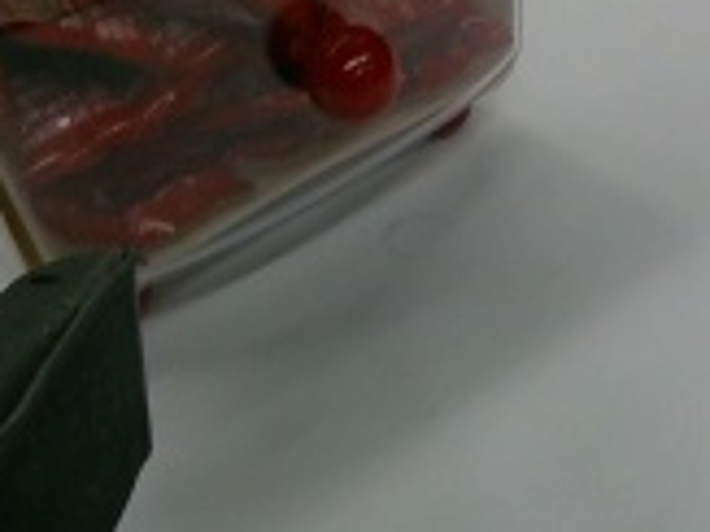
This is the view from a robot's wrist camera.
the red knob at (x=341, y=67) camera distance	7 inches
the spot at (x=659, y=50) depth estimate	10 inches
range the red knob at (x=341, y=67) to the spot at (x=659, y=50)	5 inches
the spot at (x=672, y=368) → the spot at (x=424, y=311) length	2 inches
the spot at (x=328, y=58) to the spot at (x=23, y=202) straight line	2 inches
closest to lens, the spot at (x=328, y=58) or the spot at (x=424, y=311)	the spot at (x=328, y=58)
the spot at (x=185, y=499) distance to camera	7 inches
